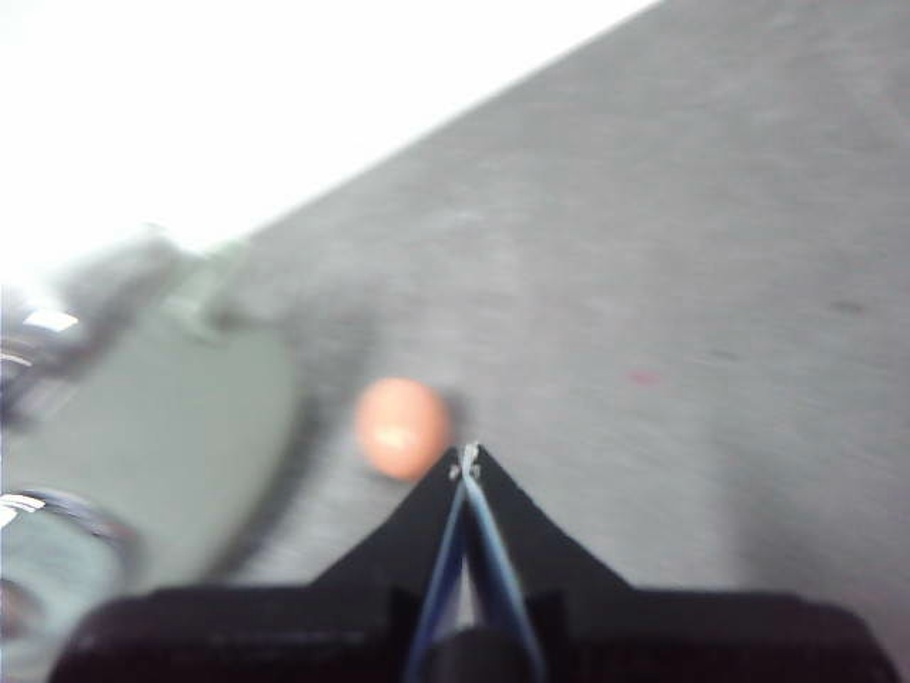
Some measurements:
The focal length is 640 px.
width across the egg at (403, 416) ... 4.8 cm.
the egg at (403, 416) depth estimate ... 31.8 cm.
